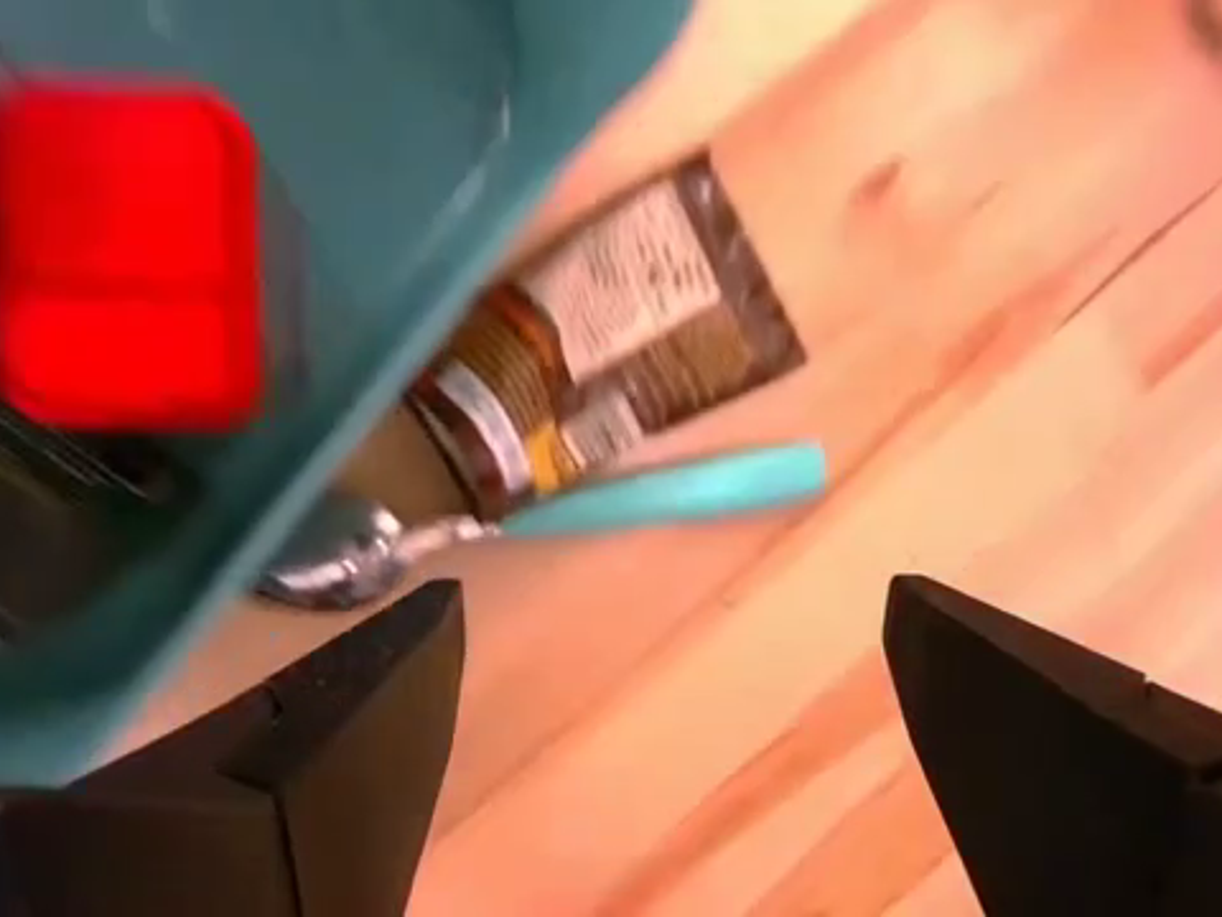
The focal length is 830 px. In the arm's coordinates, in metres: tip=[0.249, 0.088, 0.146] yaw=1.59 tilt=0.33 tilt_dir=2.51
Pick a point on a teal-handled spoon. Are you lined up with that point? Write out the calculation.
Teal-handled spoon: at (622, 490)
Going straight down, the gripper lands at: (545, 491)
Gap right in the picture ≈ 0.026 m
Gap up in the picture ≈ -0.001 m
Picture right, in the arm's axes = (cos(yaw), sin(yaw)) = (cos(1.59), sin(1.59)) = (-0.019, 1.000)
Picture up, in the arm's axes = (-sin(yaw), cos(yaw)) = (-1.000, -0.019)
Move = gap right × picture right + gap up × picture up = 0.026 × (-0.019, 1.000) + (-0.001) × (-1.000, -0.019) = (0.001, 0.026) m
Goal = tip + move = (0.249, 0.088) + (0.001, 0.026) = (0.250, 0.114) m
Distance to move = √(0.001² + 0.026²) = 0.026 m
Lined up (within 0.02 m)? 0.026 ≥ 0.02, so no
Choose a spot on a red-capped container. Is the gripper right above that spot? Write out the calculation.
Red-capped container: at (123, 250)
Going straight down, the gripper lands at: (545, 491)
Gap right in the picture ≈ -0.089 m
Gap up in the picture ≈ 0.057 m
Picture right, in the arm's axes = (cos(yaw), sin(yaw)) = (cos(1.59), sin(1.59)) = (-0.019, 1.000)
Picture up, in the arm's axes = (-sin(yaw), cos(yaw)) = (-1.000, -0.019)
Move = gap right × picture right + gap up × picture up = -0.089 × (-0.019, 1.000) + 0.057 × (-1.000, -0.019) = (-0.055, -0.090) m
Goal = tip + move = (0.249, 0.088) + (-0.055, -0.090) = (0.194, -0.002) m
Distance to move = √((-0.055)² + (-0.090)²) = 0.105 m
Lined up (within 0.02 m)? 0.105 ≥ 0.02, so no
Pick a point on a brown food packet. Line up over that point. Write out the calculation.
Brown food packet: at (609, 332)
Going straight down, the gripper lands at: (545, 491)
Gap right in the picture ≈ 0.022 m
Gap up in the picture ≈ 0.048 m
Picture right, in the arm's axes = (cos(yaw), sin(yaw)) = (cos(1.59), sin(1.59)) = (-0.019, 1.000)
Picture up, in the arm's axes = (-sin(yaw), cos(yaw)) = (-1.000, -0.019)
Move = gap right × picture right + gap up × picture up = 0.022 × (-0.019, 1.000) + 0.048 × (-1.000, -0.019) = (-0.048, 0.021) m
Goal = tip + move = (0.249, 0.088) + (-0.048, 0.021) = (0.201, 0.109) m
Distance to move = √((-0.048)² + 0.021²) = 0.052 m
Lined up before the move (within 0.02 m)? 0.052 ≥ 0.02, so no
